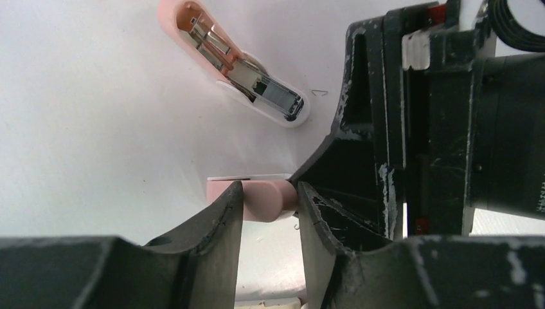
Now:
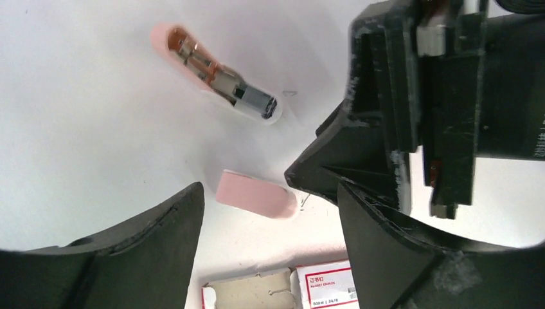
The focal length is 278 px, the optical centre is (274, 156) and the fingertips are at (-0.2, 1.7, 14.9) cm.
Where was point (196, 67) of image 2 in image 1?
[212, 53]
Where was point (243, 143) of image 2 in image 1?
[261, 146]
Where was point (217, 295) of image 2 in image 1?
out of view
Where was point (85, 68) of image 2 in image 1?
[87, 45]
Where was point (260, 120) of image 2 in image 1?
[283, 122]
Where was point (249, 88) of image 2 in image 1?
[272, 83]
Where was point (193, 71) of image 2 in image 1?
[208, 58]
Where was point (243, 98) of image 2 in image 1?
[264, 94]
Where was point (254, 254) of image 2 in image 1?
[259, 277]
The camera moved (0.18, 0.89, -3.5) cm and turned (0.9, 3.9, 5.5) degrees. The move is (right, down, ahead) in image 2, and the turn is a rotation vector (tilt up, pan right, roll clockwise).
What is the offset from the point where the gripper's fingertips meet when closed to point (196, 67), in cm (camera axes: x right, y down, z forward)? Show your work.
Same point in image 1: (212, 53)
Lens distortion: small
Corrected for the turn = (212, 53) rotated by (-0.9, -3.9, -5.5) degrees = (183, 63)
Disparity in x = 183 - 196 = -13 px
Pixels from centre = 183 - 274 = -91 px
Depth = (focal length * move right - pixels from centre * move ahead) / disparity = (278 * 0.18 - (-91) * (-3.5)) / (-13) = (50.04 - 318.5) / (-13) = -268.46 / (-13) = 20.7 cm
Right of the camera = (x - centre x) * depth / focal length = (196 - 274) * 20.7 / 278 = -5.8 cm
Down from the camera = (y - centre y) * depth / focal length = (67 - 156) * 20.7 / 278 = -6.6 cm
From the fingertips = (right, down, depth) - fingertips = (-5.8, -6.6, 20.7) - (-0.2, 1.7, 14.9) = (-5.6, -8.3, 5.8) cm
Between the fingers? no
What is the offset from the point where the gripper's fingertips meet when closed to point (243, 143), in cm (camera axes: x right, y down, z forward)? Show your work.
Same point in image 1: (261, 146)
Lens distortion: small
Corrected for the turn = (261, 146) rotated by (-0.9, -3.9, -5.5) degrees = (241, 153)
Disparity in y = 153 - 143 = 10 px
Pixels from centre = 153 - 156 = -3 px
Depth = (focal length * move down - pixels from centre * move ahead) / disparity = (278 * 0.89 - (-3) * (-3.5)) / 10 = (247.42 - 10.5) / 10 = 236.92 / 10 = 23.7 cm
Right of the camera = (x - centre x) * depth / focal length = (243 - 274) * 23.7 / 278 = -2.6 cm
Down from the camera = (y - centre y) * depth / focal length = (143 - 156) * 23.7 / 278 = -1.1 cm
From the fingertips = (right, down, depth) - fingertips = (-2.6, -1.1, 23.7) - (-0.2, 1.7, 14.9) = (-2.4, -2.8, 8.8) cm
Between the fingers? no
